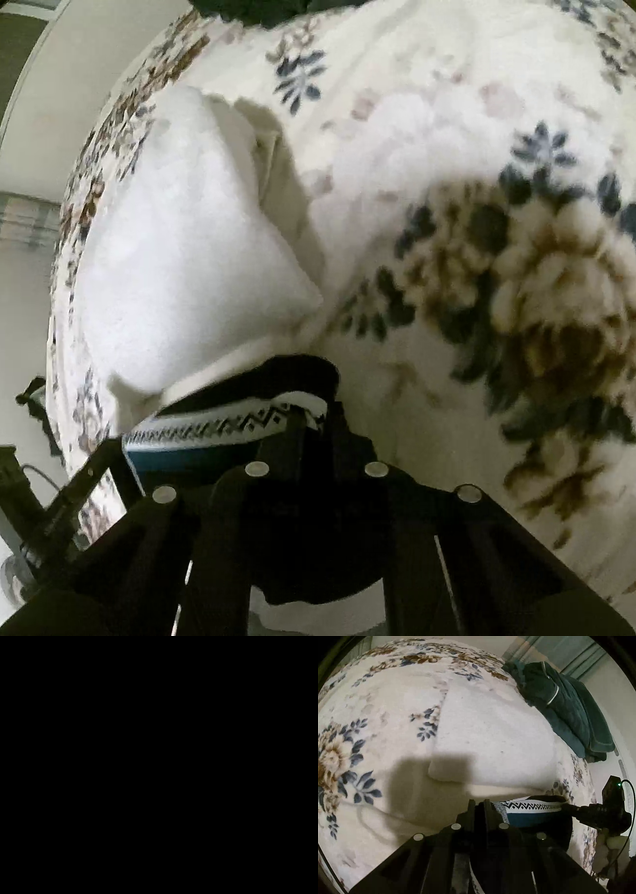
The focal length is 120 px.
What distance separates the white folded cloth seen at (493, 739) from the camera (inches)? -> ~6.8 inches.
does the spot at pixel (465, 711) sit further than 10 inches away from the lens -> No.
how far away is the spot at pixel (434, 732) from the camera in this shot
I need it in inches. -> ~7.3 inches.
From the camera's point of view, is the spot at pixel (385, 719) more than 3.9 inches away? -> Yes.
